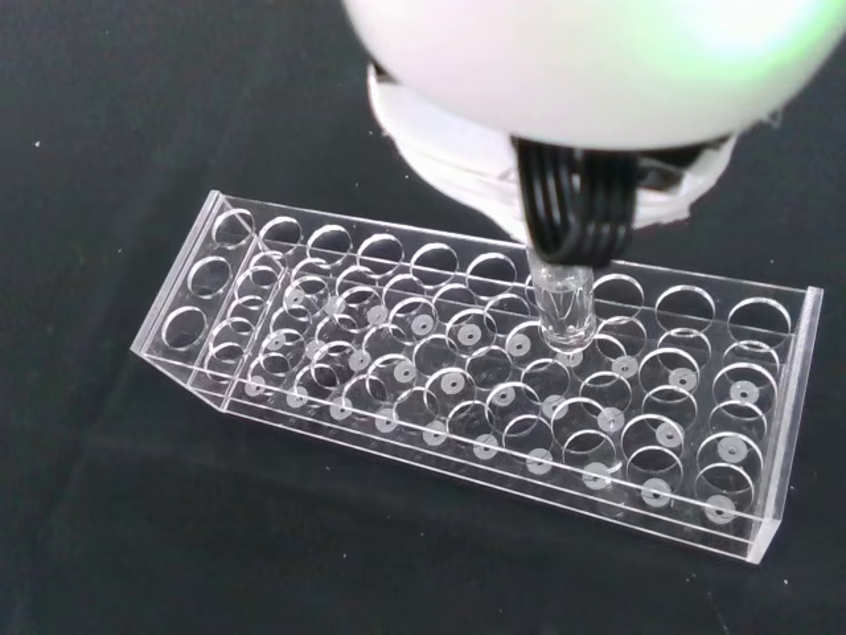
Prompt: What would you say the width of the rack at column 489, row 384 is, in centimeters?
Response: Best guess: 10.1 centimeters.

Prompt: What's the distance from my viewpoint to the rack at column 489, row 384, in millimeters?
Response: Close to 332 millimeters.

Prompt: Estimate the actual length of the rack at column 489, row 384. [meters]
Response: Maybe 0.238 meters.

